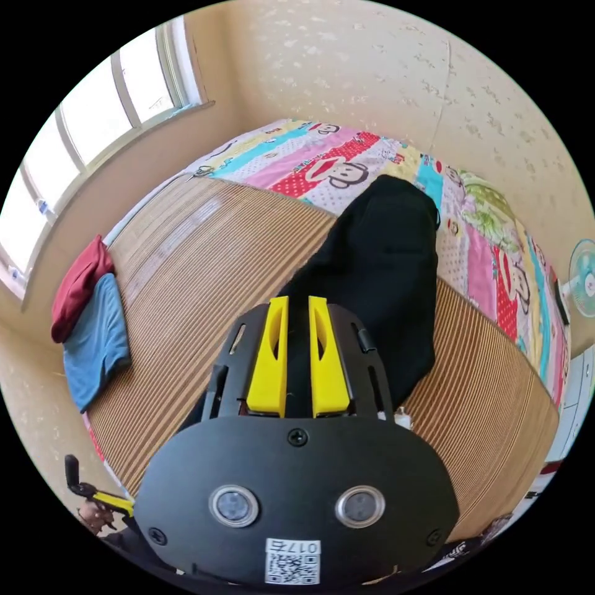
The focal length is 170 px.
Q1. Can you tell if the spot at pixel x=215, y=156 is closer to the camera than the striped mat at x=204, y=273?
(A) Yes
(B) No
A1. B

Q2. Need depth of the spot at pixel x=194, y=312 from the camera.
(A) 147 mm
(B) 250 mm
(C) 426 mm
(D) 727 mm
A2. B

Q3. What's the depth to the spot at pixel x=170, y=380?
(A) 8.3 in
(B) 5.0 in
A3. A

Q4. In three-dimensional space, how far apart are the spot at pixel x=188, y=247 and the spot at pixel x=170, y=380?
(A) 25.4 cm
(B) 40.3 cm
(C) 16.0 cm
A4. A

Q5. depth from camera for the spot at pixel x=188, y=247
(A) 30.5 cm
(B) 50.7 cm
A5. A

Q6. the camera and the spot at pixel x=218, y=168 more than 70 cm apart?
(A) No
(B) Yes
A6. A

